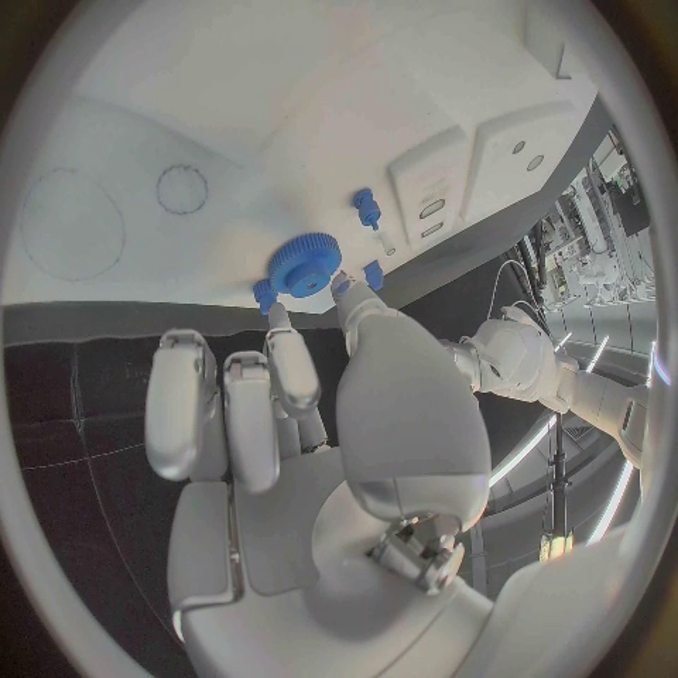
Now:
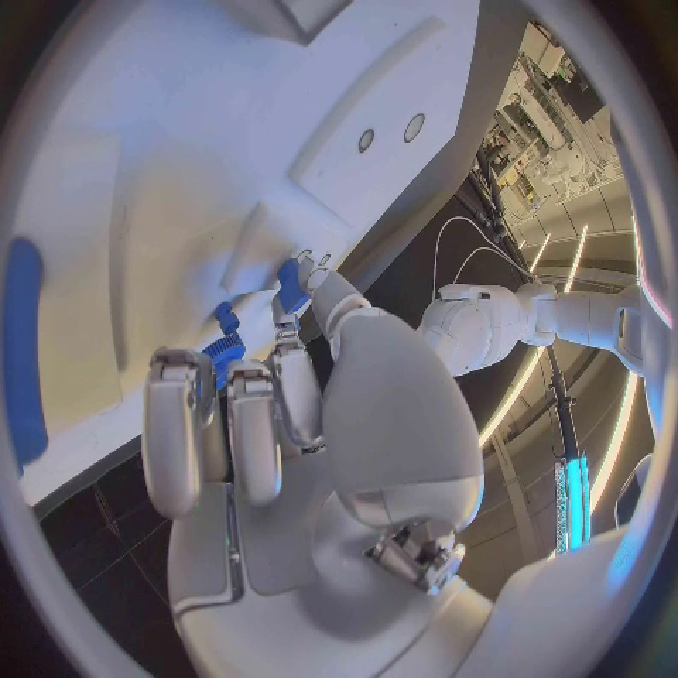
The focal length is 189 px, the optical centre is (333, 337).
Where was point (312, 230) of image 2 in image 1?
[454, 189]
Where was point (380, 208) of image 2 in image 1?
[479, 215]
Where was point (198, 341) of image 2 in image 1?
[321, 212]
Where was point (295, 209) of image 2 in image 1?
[461, 159]
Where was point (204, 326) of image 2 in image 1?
[339, 198]
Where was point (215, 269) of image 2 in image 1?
[402, 144]
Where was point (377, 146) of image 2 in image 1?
[517, 158]
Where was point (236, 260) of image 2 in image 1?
[420, 153]
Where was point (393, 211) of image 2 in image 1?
[478, 228]
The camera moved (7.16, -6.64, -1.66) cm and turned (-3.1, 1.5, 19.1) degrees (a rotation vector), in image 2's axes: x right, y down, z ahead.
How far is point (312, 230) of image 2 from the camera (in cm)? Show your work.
Match in image 1: (454, 189)
Lens distortion: too large to triangulate
Depth ≈ 12.9 cm
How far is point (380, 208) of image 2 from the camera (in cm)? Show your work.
Match in image 1: (479, 215)
Lens distortion: too large to triangulate
Depth ≈ 18.4 cm
